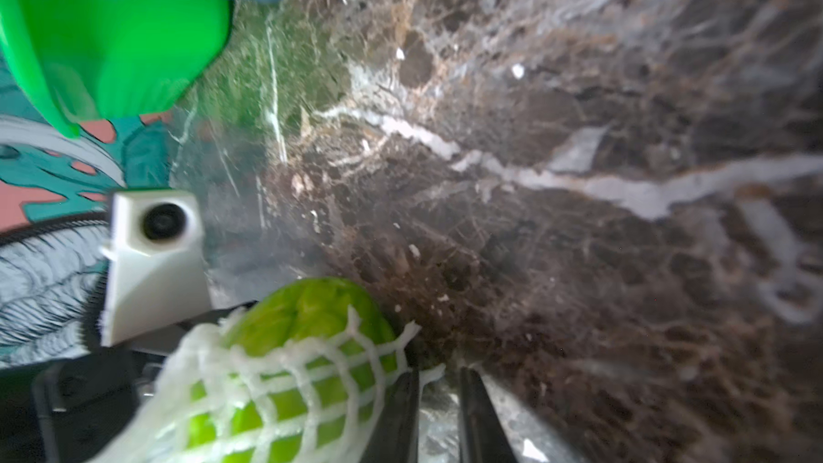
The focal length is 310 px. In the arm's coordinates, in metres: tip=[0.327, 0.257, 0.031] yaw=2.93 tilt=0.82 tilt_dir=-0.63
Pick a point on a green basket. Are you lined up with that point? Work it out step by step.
Green basket: pixel (105, 54)
Spot straight below the gripper: (468, 364)
Offset right in the picture ≈ -0.206 m
Offset up in the picture ≈ 0.119 m
Picture right, in the arm's axes = (cos(yaw), sin(yaw)) = (cos(2.93), sin(2.93)) = (-0.978, 0.210)
Picture up, in the arm's axes = (-sin(yaw), cos(yaw)) = (-0.210, -0.978)
Move = offset right * picture right + offset up * picture up = -0.206 * (-0.978, 0.210) + 0.119 * (-0.210, -0.978) = (0.176, -0.160) m
Target = tip + move = (0.327, 0.257) + (0.176, -0.160) = (0.503, 0.097) m
Length of the move = sqrt(0.176^2 + (-0.160)^2) = 0.238 m
Lined up (within 0.02 m)? 0.238 >= 0.02, so no
